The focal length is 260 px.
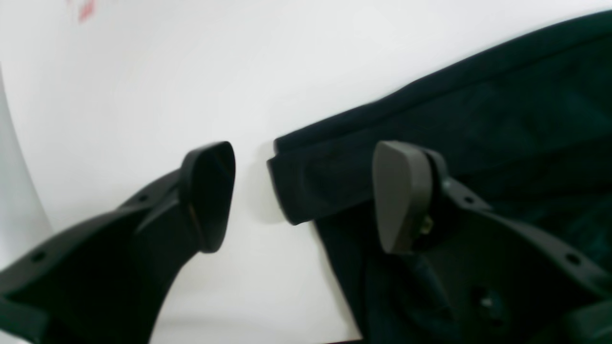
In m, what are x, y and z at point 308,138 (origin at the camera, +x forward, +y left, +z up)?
(0.218, 0.002, 0.030)

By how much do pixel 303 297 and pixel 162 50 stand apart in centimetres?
27.7

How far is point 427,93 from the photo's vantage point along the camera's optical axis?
0.19 metres

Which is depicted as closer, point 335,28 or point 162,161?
point 335,28

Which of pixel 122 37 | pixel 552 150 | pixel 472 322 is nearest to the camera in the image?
pixel 472 322

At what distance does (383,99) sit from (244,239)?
0.602 feet

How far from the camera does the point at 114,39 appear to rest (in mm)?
266

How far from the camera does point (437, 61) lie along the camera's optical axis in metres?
0.18

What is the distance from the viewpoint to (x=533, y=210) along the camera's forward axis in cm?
19.0

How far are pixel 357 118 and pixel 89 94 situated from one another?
30.8cm

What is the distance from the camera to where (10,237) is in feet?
1.15

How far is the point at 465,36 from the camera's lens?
0.572ft

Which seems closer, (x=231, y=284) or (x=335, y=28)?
(x=335, y=28)

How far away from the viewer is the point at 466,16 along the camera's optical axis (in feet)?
0.57

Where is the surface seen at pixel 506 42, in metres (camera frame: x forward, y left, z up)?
(0.169, -0.128, 0.087)

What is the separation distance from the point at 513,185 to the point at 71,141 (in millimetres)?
472

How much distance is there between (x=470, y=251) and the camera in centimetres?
6.8

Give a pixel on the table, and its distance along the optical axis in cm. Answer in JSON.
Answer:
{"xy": [144, 72], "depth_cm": 26.3}
